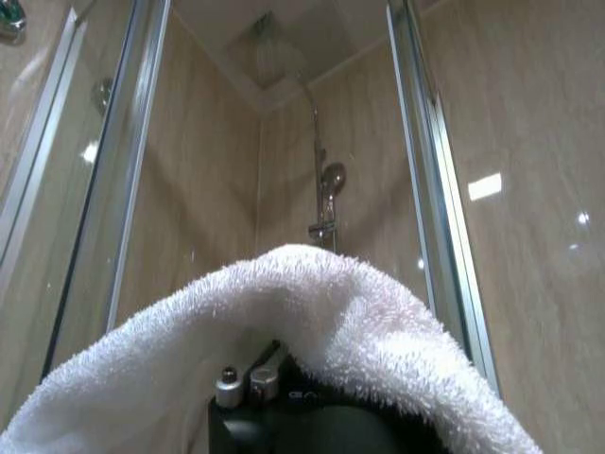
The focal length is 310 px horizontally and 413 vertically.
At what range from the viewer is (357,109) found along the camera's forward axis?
1.349 m

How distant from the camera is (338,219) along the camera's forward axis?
1.242 meters

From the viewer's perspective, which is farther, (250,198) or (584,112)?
(250,198)

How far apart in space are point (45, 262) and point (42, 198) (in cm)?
11.9

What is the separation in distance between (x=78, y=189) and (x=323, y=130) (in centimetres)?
95.5

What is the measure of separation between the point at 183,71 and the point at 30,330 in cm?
90.1

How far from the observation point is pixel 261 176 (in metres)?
1.570

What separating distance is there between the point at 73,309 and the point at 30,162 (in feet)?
1.624

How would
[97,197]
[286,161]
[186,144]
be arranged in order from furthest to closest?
[286,161]
[186,144]
[97,197]

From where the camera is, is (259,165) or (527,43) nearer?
(527,43)

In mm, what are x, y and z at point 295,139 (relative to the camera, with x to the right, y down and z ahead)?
(-58, -325, 1505)

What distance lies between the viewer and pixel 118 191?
1.608 feet

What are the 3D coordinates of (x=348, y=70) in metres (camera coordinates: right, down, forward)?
(0.191, -0.553, 1.442)

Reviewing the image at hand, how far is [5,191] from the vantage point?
0.700 metres

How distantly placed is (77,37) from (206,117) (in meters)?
0.508

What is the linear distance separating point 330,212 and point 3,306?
97.4 cm

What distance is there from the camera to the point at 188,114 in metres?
1.247

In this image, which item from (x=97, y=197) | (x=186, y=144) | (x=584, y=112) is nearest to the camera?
(x=97, y=197)

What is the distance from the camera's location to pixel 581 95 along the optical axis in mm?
903

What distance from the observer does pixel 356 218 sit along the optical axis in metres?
1.198

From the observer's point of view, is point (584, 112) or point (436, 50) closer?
point (584, 112)

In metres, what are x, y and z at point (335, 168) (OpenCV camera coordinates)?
(0.118, -0.191, 1.313)

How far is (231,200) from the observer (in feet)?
4.475
